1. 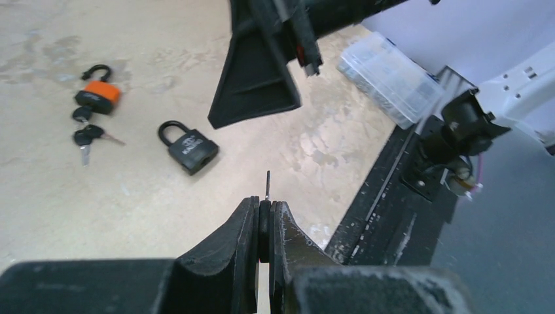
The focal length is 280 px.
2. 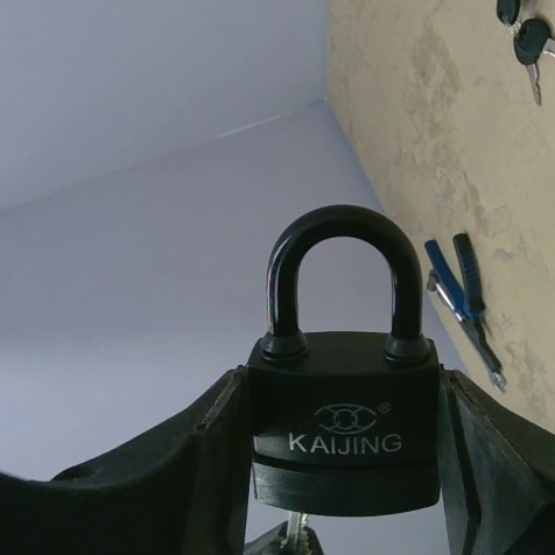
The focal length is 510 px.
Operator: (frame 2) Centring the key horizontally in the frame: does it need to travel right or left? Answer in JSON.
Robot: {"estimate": "left"}
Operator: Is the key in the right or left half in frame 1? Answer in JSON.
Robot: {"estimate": "left"}
